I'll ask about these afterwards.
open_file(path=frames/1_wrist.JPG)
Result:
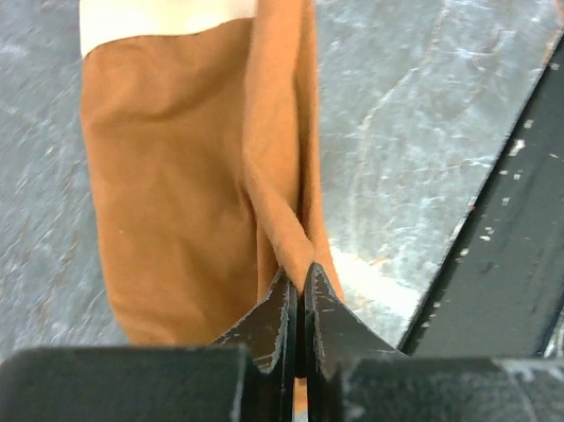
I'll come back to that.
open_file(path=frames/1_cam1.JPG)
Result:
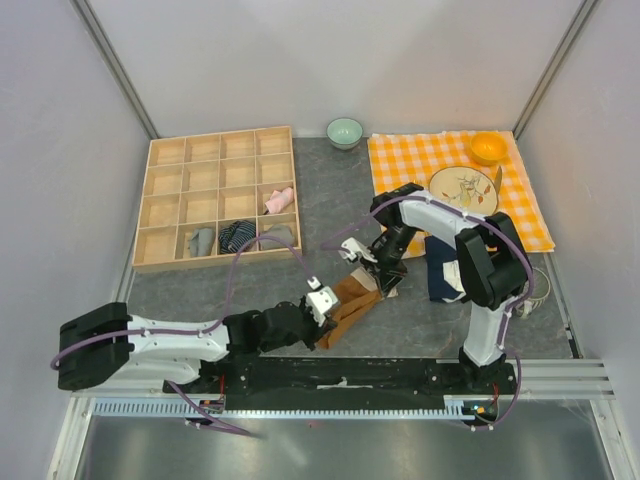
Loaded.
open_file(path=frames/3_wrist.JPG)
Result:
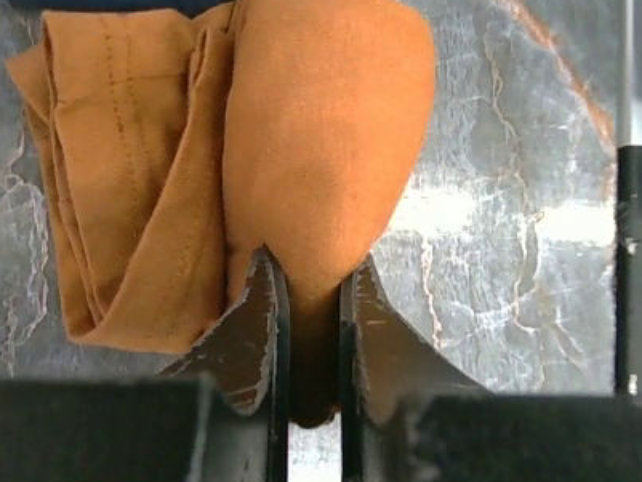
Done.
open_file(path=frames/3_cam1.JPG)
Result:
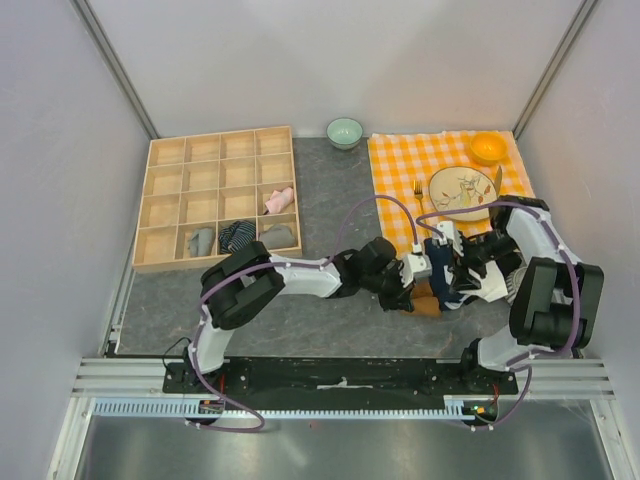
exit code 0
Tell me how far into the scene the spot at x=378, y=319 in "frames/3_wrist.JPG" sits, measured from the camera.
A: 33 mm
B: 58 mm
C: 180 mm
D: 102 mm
D
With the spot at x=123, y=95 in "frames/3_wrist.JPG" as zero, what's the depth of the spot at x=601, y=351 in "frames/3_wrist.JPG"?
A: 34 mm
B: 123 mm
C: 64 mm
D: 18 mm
C
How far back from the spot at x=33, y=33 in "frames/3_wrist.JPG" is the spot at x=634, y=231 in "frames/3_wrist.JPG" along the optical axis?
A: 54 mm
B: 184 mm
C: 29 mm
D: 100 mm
A
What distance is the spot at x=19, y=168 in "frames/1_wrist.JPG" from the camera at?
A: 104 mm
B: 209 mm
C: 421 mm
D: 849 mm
B
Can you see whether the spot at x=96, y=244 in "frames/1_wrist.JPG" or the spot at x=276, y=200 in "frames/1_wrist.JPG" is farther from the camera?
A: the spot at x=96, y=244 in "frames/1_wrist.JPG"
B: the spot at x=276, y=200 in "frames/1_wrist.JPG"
A
